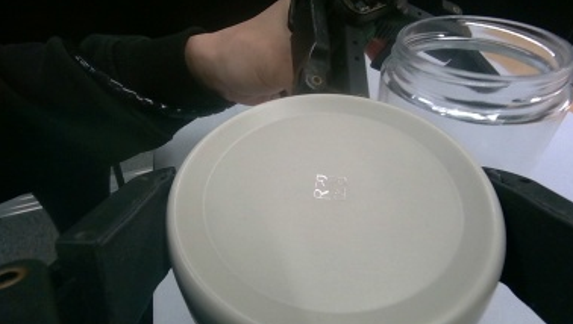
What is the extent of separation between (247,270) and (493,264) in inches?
1.95

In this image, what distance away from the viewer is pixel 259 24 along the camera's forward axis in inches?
8.53

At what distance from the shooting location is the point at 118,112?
0.825 feet

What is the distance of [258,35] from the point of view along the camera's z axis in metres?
0.21

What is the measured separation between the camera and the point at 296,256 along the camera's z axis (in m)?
0.07

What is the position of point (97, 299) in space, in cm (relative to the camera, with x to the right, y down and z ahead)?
(-3.4, 2.5, 6.0)

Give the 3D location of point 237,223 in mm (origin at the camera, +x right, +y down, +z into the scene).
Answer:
(-11, 14, 74)

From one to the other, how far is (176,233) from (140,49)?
0.22 m

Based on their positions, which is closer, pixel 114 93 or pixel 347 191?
pixel 347 191

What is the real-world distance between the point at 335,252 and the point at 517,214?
4.3 centimetres

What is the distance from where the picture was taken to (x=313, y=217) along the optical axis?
74mm

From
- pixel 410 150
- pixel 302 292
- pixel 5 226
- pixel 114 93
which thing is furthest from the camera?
pixel 5 226

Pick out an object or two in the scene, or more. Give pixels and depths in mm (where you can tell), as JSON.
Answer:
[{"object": "lid", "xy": [331, 215], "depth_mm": 75}, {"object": "jar", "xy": [479, 88]}]

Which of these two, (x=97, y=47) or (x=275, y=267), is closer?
(x=275, y=267)

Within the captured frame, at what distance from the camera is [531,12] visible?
1165 millimetres

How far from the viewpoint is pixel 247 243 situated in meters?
0.07

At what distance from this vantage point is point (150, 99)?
253 millimetres

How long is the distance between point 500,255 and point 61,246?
84 millimetres
